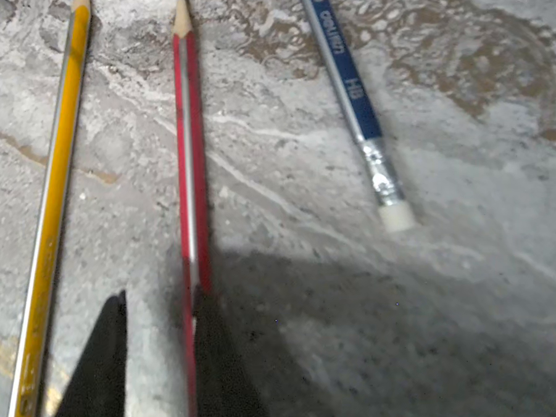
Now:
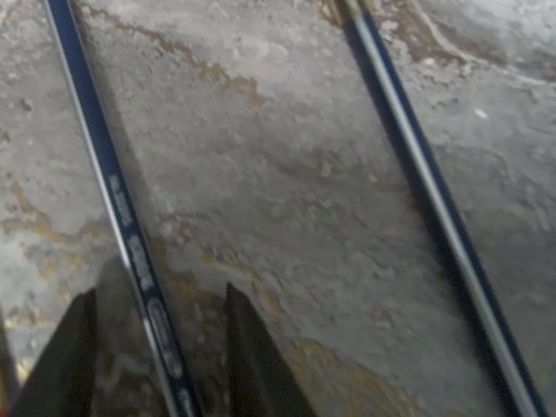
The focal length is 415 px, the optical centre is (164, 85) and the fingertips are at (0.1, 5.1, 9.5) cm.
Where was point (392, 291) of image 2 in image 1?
out of view
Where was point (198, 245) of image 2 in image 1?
out of view
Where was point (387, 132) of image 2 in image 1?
out of view
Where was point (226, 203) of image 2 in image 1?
out of view
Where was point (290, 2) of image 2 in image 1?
out of view
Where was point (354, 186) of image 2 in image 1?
out of view
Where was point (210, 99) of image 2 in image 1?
out of view
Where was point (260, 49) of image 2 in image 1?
out of view
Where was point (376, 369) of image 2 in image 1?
[517, 13]
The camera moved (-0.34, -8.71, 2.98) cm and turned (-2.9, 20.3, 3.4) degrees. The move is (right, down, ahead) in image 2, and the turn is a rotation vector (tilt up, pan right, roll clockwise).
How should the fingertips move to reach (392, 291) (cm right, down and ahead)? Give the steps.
Match in image 1: out of view, so can't triangulate
Depth by eye ≈ 9.9 cm
Right of the camera ≈ 5.5 cm
Down from the camera ≈ 4.6 cm
Offset = (right, down, depth) - fingertips = (5.5, 4.6, 9.9) - (0.1, 5.1, 9.5) = (5.4, -0.5, 0.4) cm
Would the fingertips close on that exact spot? no
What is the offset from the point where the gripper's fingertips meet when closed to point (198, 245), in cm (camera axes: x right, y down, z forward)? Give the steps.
Match in image 1: out of view, so can't triangulate
Depth by eye ≈ 10.3 cm
Right of the camera ≈ 0.9 cm
Down from the camera ≈ 3.7 cm
Offset = (right, down, depth) - fingertips = (0.9, 3.7, 10.3) - (0.1, 5.1, 9.5) = (0.8, -1.4, 0.8) cm
Would the fingertips close on that exact spot? maybe
